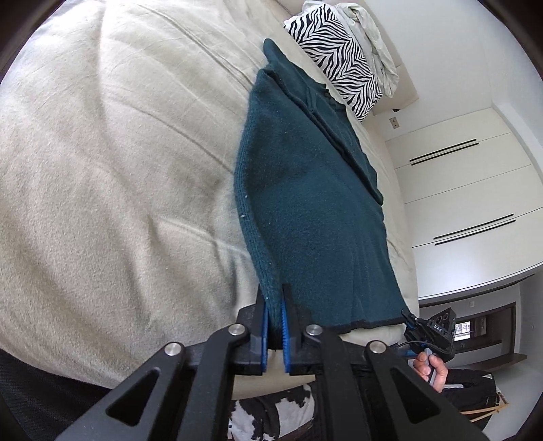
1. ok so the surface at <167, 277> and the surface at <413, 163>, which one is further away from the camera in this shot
The surface at <413, 163>.
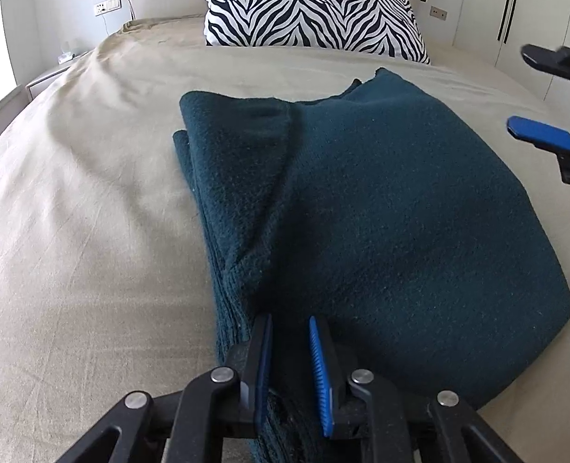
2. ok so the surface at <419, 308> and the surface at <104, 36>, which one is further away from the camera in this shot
The surface at <104, 36>.
